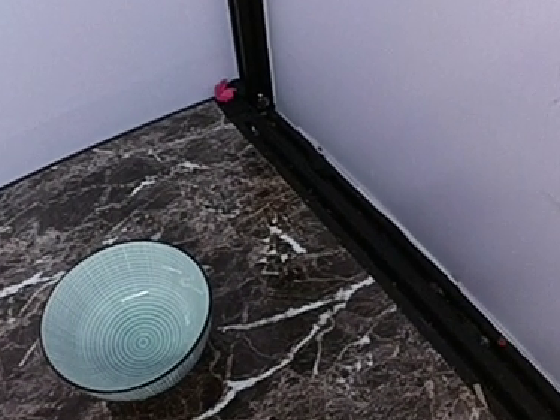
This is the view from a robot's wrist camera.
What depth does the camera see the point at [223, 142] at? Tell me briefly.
Close to 503 mm.

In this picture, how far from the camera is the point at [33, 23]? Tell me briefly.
439 mm from the camera.

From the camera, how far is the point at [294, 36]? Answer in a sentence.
It's about 500 mm away.

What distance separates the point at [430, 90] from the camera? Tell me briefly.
350 mm from the camera.

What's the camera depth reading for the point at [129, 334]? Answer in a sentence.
It's roughly 335 mm from the lens.

